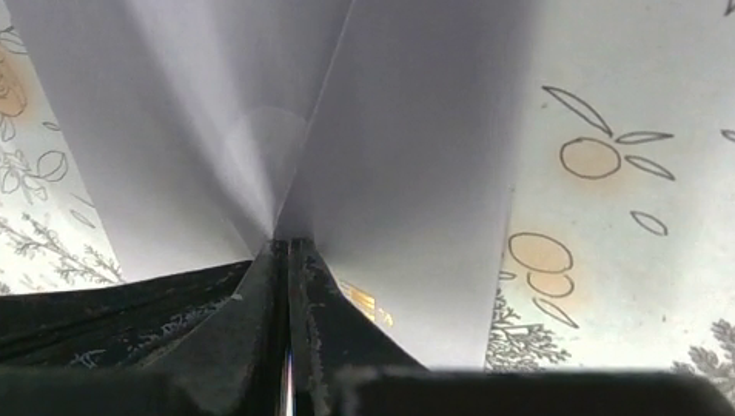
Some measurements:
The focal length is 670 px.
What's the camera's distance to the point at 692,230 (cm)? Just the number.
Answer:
10.7
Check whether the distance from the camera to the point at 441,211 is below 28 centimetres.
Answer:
yes
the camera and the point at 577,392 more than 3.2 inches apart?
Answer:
no
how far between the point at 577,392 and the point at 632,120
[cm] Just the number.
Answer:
7.2
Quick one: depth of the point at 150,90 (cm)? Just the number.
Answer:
13.7
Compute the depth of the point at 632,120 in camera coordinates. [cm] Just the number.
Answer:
9.8
